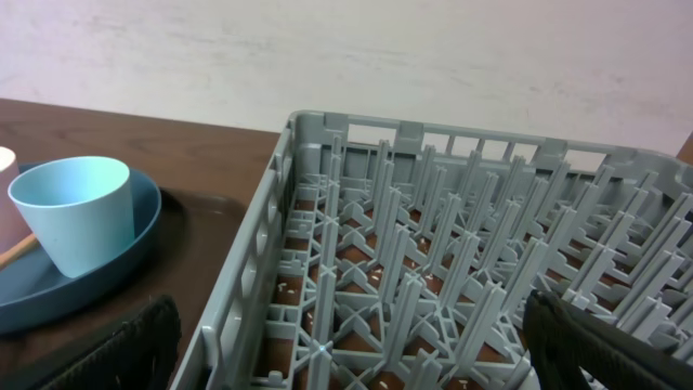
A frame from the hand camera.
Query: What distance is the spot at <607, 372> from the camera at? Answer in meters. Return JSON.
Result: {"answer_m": 0.066}
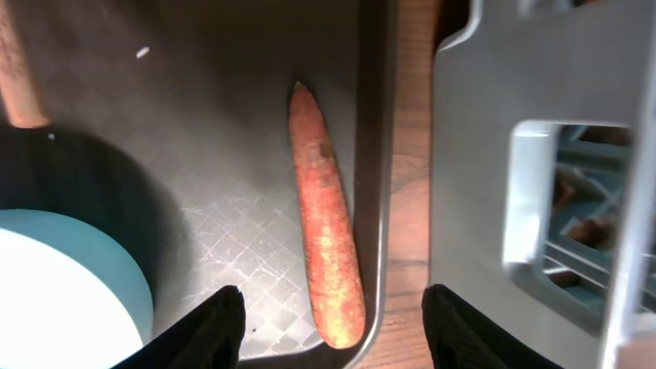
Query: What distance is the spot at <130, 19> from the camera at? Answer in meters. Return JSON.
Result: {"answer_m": 0.139}
